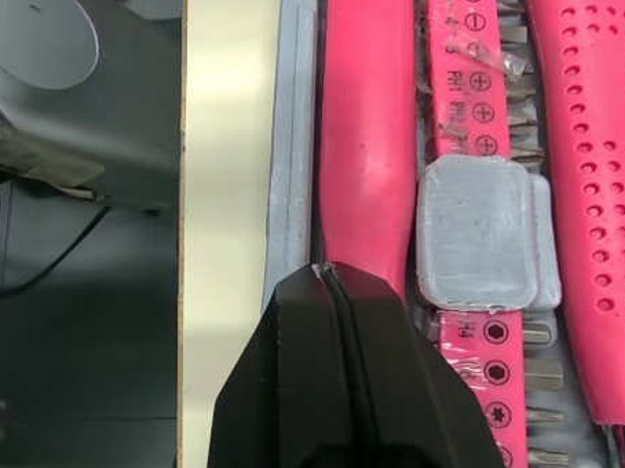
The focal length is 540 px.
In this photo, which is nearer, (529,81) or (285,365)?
(285,365)

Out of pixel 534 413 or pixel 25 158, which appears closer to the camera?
pixel 534 413

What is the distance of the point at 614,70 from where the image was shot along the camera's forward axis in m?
0.12

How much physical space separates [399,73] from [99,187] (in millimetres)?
210

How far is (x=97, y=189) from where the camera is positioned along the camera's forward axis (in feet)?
0.93

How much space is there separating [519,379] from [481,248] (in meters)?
0.03

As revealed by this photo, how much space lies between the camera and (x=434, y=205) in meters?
0.11

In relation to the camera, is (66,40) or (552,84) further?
(66,40)

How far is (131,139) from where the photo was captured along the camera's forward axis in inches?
10.03

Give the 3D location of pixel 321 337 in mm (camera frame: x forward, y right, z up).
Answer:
(68, 1, -13)

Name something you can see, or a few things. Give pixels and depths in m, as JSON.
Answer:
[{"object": "pink driver handle", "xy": [368, 131], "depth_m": 0.111}]

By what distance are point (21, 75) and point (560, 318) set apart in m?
0.21

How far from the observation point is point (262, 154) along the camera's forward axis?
5.36 inches

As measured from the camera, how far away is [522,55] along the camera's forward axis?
0.13 m

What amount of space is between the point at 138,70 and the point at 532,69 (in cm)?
19.5

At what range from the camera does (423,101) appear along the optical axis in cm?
12.3

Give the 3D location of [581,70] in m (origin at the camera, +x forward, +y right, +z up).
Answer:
(0.119, 0.058, 0.035)

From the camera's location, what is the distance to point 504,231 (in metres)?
0.11
